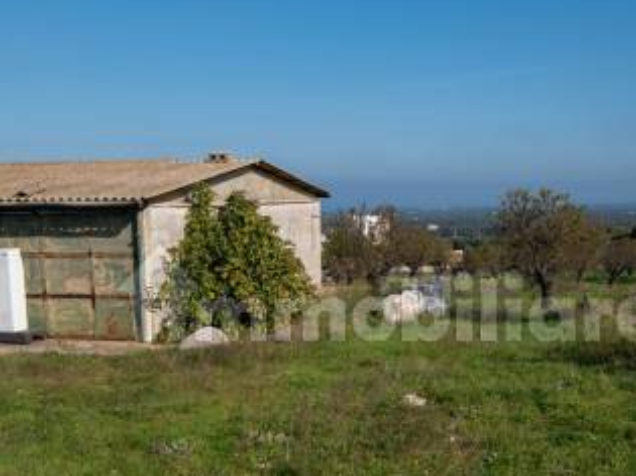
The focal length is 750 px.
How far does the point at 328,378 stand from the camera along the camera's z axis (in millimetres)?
10176

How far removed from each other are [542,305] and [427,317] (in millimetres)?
3393

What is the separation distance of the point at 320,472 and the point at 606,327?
8.29 meters

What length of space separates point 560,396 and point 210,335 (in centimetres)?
751

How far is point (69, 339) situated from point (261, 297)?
3.99 metres

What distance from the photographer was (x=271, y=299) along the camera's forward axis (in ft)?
48.9

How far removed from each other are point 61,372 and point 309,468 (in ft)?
20.0

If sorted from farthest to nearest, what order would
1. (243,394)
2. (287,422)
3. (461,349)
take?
(461,349) → (243,394) → (287,422)

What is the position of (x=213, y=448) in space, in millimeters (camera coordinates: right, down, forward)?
(-991, 2037, 7256)

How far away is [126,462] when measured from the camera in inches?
271

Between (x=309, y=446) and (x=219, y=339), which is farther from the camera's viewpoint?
(x=219, y=339)

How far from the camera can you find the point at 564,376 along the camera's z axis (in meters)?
9.35

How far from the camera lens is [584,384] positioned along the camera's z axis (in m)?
8.87

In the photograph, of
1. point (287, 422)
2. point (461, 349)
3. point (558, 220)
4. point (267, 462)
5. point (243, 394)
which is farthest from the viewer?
point (558, 220)

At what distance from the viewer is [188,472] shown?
6.51m

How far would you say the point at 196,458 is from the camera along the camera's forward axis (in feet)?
22.7

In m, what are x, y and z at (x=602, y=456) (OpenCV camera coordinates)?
(2.53, 1.95, 6.28)

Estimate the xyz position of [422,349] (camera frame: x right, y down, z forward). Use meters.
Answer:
(1.71, 1.83, 11.94)

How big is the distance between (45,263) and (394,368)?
8.44 meters

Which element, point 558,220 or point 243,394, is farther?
point 558,220

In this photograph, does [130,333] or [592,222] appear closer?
[130,333]

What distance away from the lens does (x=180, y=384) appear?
398 inches

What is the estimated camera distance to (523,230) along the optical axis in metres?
23.3
